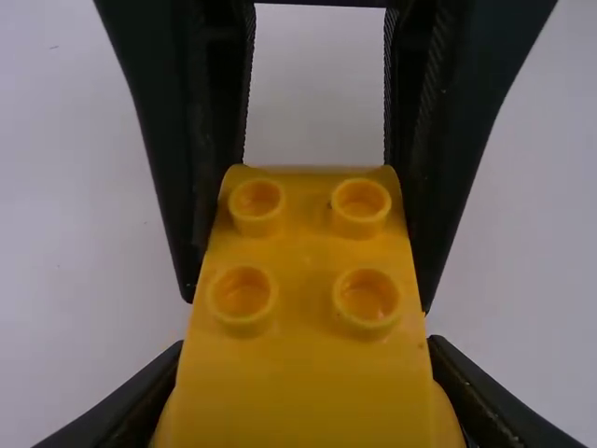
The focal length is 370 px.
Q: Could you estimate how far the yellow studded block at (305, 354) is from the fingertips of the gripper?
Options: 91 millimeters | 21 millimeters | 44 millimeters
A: 44 millimeters
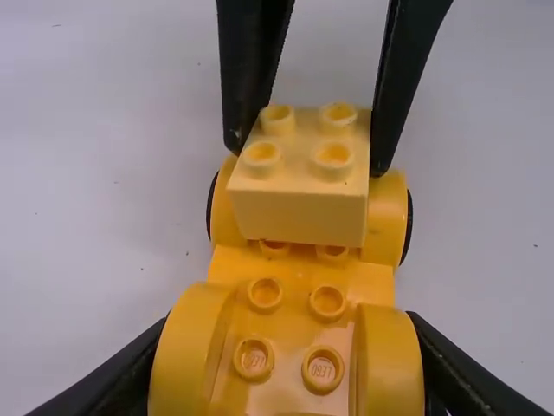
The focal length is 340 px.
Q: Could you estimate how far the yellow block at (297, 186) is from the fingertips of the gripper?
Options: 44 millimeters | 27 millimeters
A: 44 millimeters
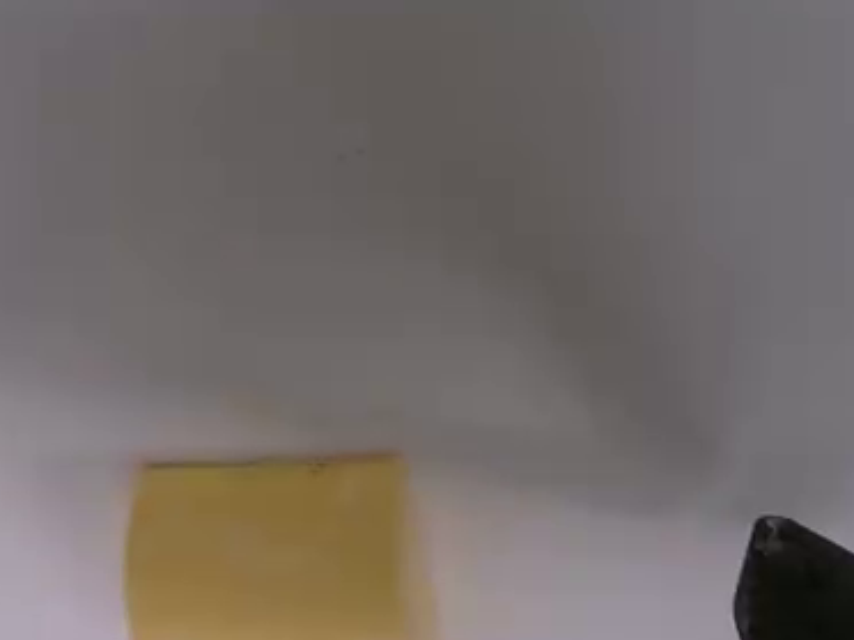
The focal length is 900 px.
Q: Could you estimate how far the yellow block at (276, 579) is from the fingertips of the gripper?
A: 6 millimeters
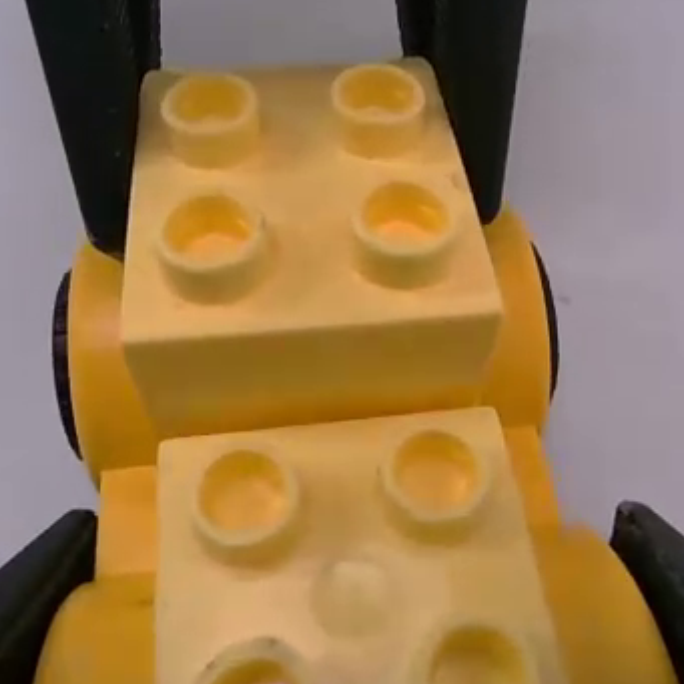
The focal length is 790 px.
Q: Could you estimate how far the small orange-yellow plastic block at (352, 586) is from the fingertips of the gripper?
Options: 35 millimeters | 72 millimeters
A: 35 millimeters
